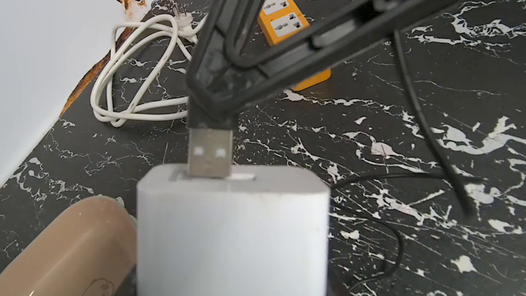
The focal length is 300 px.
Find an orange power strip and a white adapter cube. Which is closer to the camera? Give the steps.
Orange power strip: at (281, 17), depth ≈ 39.3 cm
White adapter cube: at (231, 256), depth ≈ 7.0 cm
Comparison: 7.0 < 39.3
Closer: white adapter cube
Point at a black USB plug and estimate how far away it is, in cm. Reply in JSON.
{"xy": [210, 155], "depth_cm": 7.7}
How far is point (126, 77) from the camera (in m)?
0.483
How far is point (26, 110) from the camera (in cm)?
47.0
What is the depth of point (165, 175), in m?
0.077
